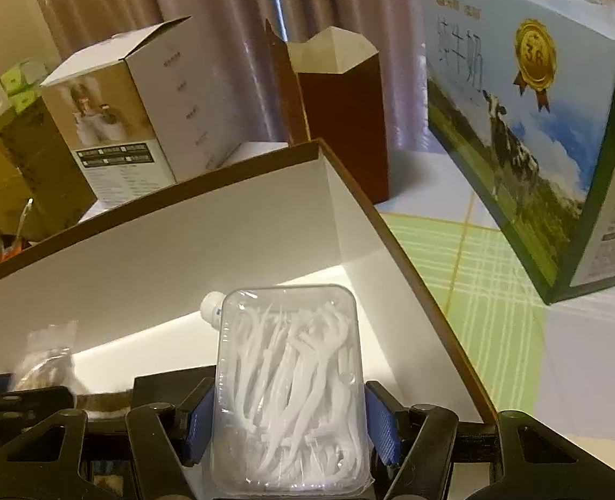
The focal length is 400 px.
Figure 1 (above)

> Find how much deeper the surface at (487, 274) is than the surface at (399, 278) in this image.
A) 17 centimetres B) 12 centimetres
B
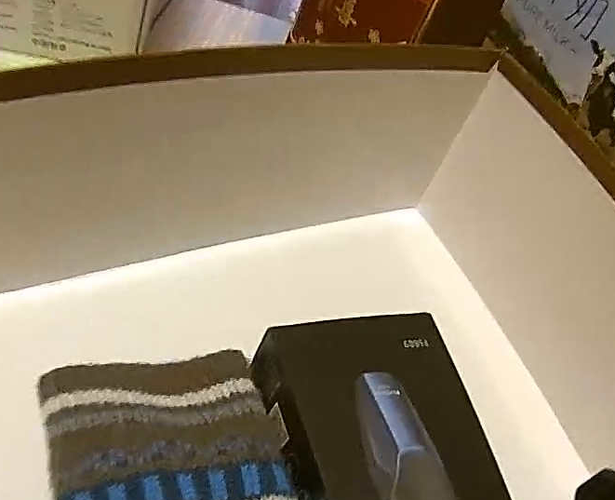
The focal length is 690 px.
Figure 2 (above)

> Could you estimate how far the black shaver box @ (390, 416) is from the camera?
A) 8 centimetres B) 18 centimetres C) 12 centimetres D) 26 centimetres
D
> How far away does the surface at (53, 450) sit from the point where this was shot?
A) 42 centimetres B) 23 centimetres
B
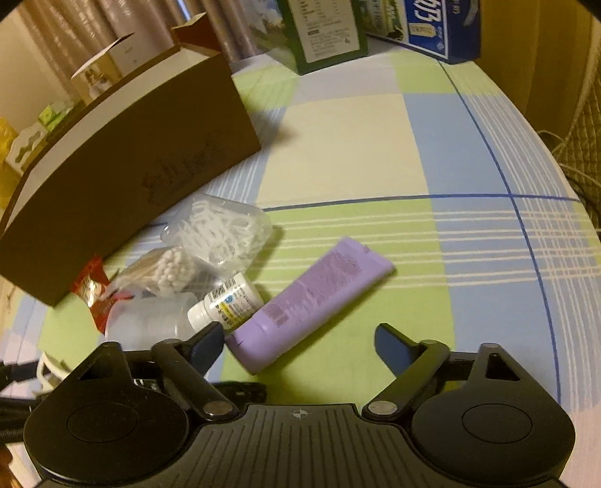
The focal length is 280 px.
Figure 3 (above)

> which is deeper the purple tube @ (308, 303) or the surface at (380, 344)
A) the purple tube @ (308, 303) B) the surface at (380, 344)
A
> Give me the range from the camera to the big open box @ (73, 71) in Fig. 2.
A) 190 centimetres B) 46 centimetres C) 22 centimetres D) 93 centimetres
C
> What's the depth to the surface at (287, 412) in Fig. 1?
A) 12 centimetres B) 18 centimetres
A
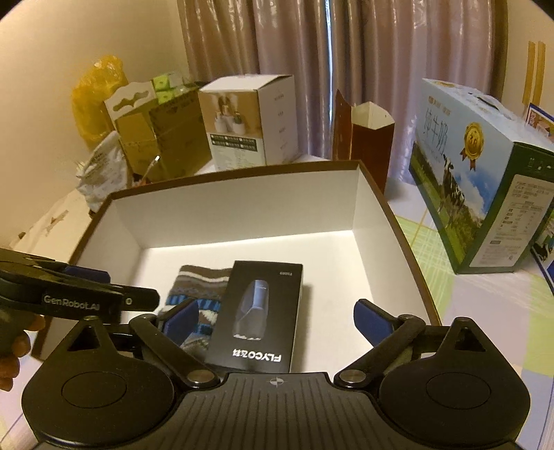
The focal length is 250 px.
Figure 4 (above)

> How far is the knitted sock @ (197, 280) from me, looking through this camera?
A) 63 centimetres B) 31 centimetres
B
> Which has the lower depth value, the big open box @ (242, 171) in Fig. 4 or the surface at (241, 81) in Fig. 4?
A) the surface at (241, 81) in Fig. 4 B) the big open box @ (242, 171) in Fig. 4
B
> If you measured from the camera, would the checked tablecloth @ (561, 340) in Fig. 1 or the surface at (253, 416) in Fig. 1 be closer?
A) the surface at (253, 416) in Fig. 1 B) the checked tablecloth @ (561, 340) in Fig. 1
A
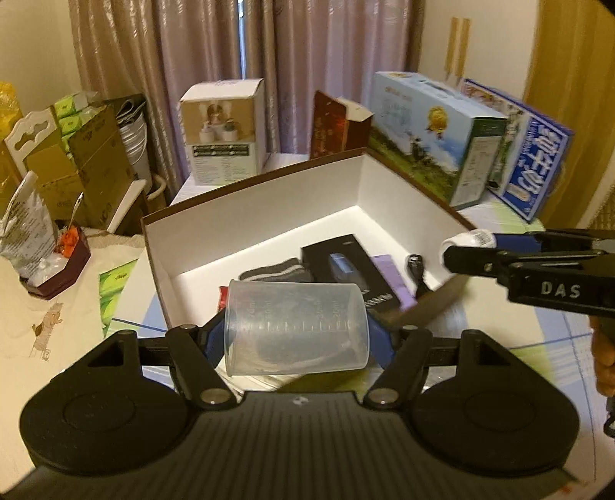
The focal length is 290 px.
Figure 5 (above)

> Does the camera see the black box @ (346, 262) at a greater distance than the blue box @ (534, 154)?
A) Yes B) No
B
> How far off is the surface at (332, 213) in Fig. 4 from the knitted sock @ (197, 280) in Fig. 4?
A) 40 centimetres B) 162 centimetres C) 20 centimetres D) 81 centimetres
C
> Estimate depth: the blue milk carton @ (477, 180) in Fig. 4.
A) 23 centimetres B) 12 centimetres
A
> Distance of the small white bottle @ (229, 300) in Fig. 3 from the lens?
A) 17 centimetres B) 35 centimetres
A
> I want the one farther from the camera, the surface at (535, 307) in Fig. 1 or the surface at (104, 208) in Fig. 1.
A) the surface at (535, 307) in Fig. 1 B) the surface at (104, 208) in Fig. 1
B
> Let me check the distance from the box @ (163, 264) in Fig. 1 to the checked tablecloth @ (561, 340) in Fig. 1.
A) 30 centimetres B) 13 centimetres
A
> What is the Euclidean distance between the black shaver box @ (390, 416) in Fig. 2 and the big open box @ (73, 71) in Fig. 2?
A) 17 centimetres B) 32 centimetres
A
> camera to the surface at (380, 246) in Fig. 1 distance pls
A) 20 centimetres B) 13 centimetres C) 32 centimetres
A
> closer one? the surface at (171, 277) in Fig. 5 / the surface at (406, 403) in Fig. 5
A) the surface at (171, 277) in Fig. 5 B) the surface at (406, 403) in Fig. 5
B
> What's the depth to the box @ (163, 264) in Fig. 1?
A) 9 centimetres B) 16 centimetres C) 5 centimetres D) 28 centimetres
D
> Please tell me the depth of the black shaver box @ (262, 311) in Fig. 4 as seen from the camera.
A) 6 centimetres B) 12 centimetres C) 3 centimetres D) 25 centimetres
D
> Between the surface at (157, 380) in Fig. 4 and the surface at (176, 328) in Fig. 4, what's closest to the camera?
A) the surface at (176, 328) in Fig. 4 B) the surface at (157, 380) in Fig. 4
B
